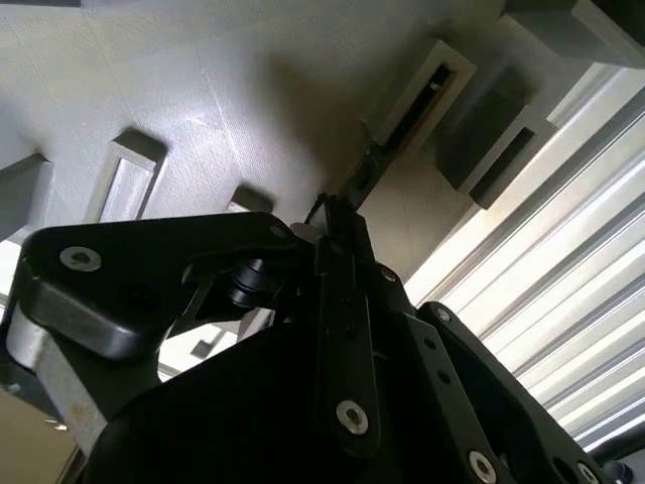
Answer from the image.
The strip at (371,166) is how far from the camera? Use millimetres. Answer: 155 millimetres
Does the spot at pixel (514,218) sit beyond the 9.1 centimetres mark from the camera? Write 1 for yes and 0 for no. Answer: 1
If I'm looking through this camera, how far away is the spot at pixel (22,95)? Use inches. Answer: 5.6 inches
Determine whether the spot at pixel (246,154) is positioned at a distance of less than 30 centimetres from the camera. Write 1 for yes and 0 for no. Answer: 1
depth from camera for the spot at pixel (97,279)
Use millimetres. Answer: 69 millimetres
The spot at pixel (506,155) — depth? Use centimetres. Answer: 13.8 centimetres
